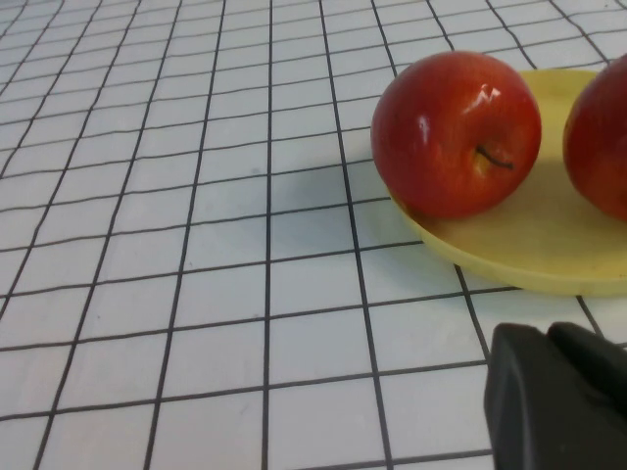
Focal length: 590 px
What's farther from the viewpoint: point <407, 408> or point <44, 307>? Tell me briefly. Point <44, 307>, by depth.
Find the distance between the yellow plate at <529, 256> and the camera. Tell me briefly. About 294 millimeters.
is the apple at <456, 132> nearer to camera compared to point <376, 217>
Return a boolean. True
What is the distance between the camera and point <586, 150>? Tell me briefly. The camera is 274 millimeters from point <586, 150>.
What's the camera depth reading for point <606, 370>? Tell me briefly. Maybe 92 millimeters.
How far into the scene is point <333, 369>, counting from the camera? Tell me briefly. Its depth is about 262 millimeters.
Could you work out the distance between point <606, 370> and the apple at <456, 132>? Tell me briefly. They're about 189 millimeters apart.
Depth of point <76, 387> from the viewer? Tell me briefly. Approximately 275 millimeters.
